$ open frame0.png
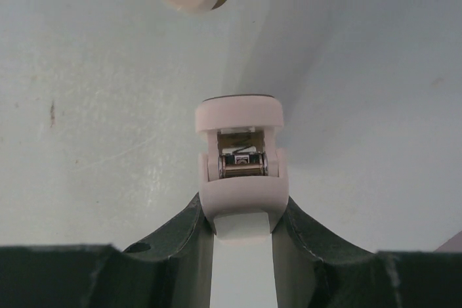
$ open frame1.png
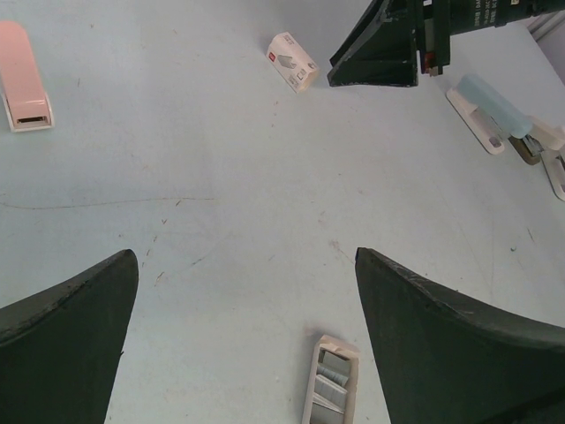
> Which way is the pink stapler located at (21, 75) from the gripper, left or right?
left
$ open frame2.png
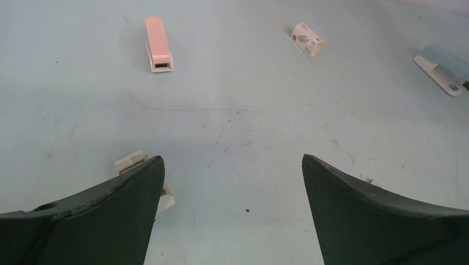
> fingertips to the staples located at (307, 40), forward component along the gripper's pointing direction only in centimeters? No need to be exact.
~29 cm
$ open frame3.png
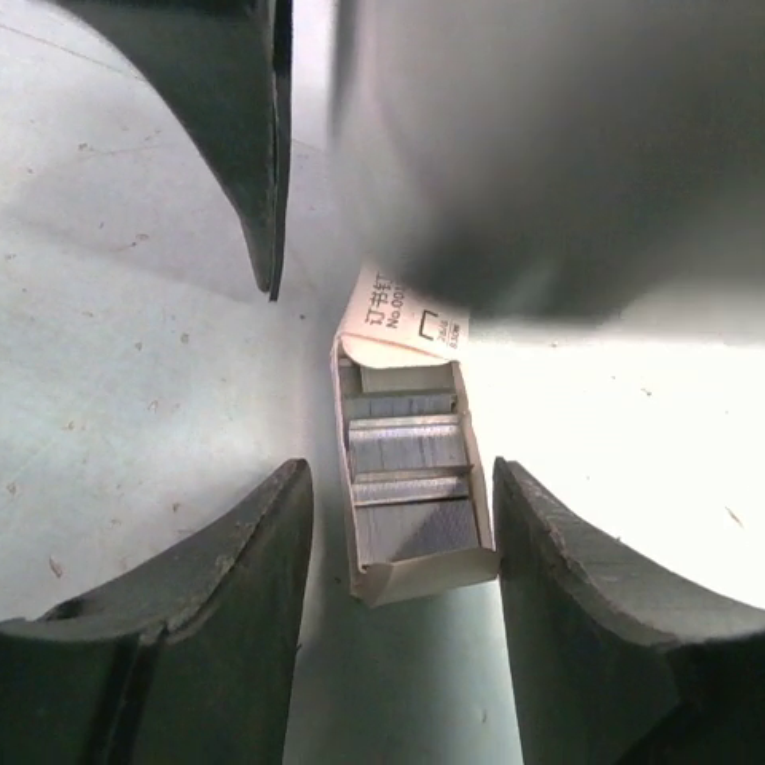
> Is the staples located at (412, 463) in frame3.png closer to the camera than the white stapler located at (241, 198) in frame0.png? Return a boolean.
false
